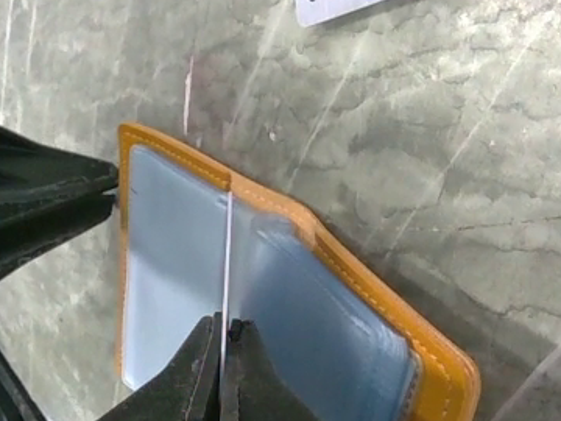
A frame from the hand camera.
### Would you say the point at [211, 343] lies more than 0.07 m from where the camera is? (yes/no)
Yes

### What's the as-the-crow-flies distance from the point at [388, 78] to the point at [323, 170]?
The direct distance between the point at [388, 78] and the point at [323, 170] works out to 0.030 m.

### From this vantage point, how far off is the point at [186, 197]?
The camera sees the point at [186, 197] at a depth of 0.196 m.

